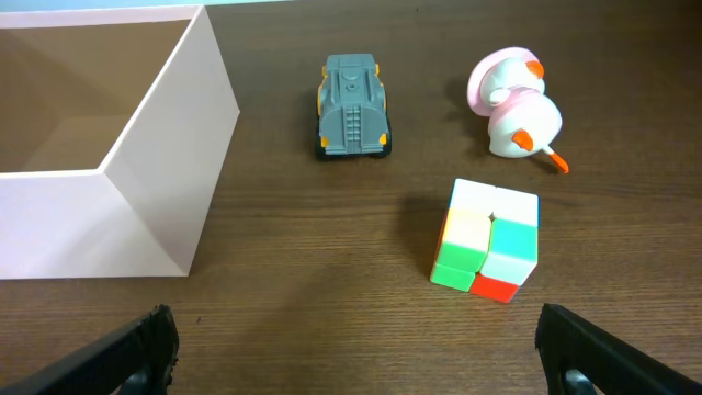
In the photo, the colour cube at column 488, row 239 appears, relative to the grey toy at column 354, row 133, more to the right.
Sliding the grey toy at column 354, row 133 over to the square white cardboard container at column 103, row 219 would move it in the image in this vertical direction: down.
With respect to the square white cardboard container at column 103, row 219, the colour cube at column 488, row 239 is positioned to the right in the frame.
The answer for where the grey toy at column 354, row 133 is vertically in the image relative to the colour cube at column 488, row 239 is up.
